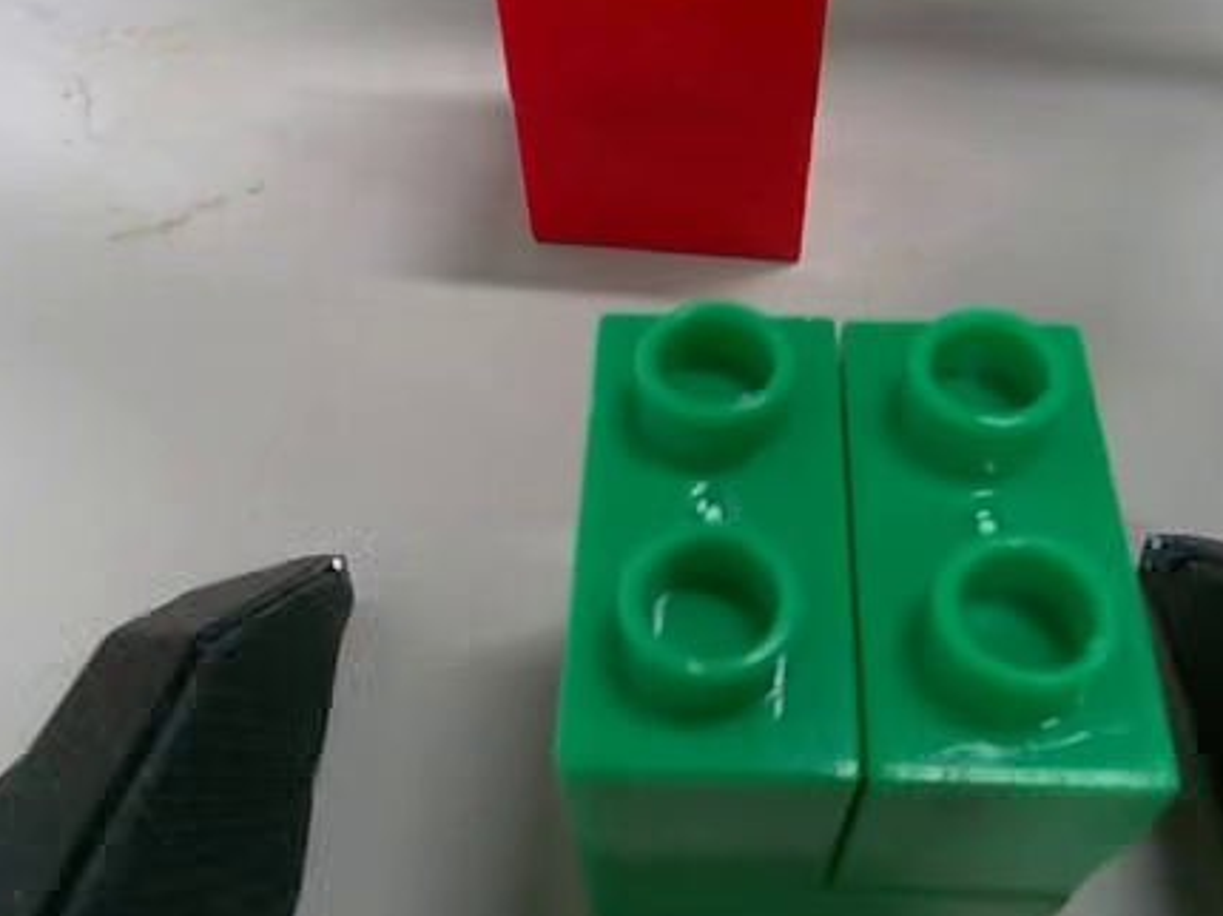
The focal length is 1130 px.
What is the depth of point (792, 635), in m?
0.064
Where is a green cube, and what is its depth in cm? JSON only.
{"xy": [874, 644], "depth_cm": 6.5}
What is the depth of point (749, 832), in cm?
6.8
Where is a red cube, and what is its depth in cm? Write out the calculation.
Position in the image: (661, 44)
Edges: (501, 34), (822, 54)
Size in pixels = √((822 − 501)² + (54 − 34)²) = 322 px
Actual size ≈ 3.0 cm
Distance from the camera = focal length × actual size / size in pixels = 1130 × 3.0 / 322 = 10.5 cm
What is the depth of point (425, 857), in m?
0.090
